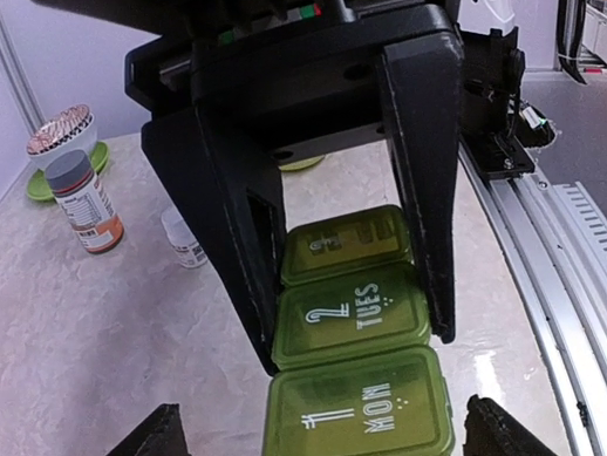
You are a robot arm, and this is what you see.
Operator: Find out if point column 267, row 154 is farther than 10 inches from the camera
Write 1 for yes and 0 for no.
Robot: 0
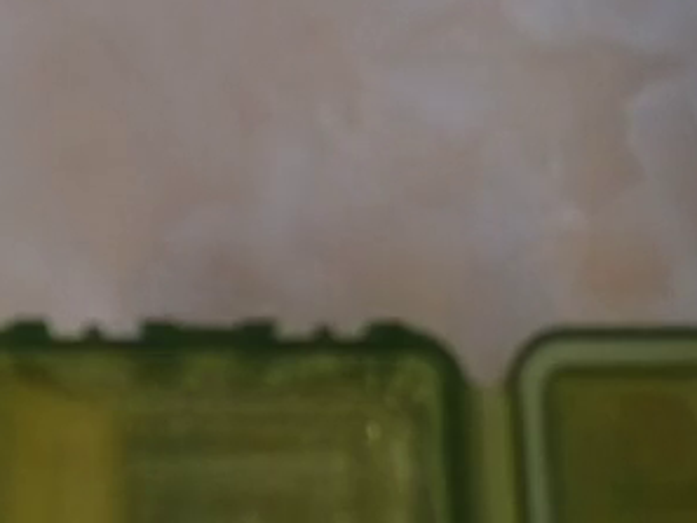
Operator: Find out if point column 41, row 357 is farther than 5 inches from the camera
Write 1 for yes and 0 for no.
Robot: 0
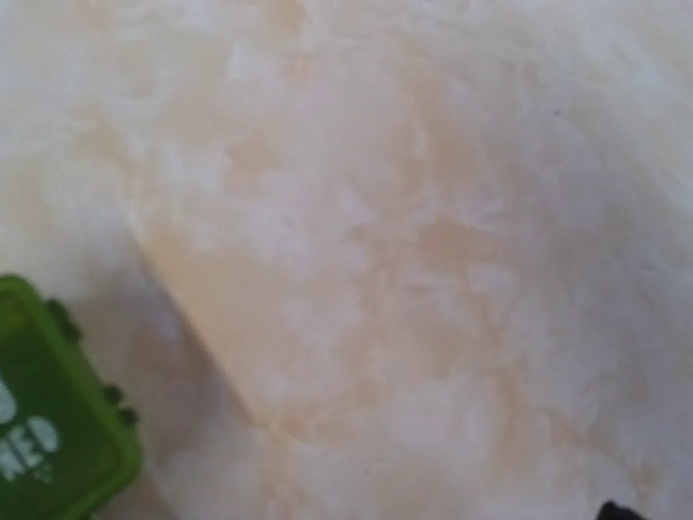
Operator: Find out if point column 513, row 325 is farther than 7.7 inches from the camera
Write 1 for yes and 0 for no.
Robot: 0
